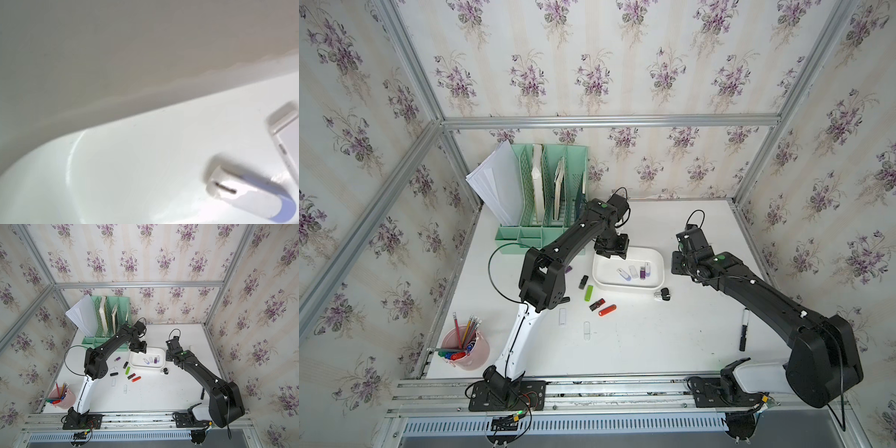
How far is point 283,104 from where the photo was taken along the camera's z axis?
15.8 centimetres

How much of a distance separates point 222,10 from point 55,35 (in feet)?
0.260

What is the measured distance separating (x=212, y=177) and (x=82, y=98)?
0.080m

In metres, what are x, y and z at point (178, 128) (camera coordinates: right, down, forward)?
(0.017, 0.009, 0.163)

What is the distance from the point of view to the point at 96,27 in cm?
15.3

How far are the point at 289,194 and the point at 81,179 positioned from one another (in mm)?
125

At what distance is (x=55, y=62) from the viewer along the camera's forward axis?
158 mm

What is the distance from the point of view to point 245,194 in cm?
17.2

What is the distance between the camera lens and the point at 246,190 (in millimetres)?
171

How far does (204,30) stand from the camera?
0.494 ft

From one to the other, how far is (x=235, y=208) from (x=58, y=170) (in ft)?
0.333

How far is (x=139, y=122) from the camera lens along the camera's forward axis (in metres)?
0.162

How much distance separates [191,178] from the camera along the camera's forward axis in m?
0.170

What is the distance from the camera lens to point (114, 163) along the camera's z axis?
6.63 inches

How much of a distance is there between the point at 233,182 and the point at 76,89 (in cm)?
9.7

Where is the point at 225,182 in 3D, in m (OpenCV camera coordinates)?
(0.046, 0.040, 0.170)

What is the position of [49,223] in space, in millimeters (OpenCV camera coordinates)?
(-50, 57, 178)

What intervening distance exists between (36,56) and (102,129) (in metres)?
0.042
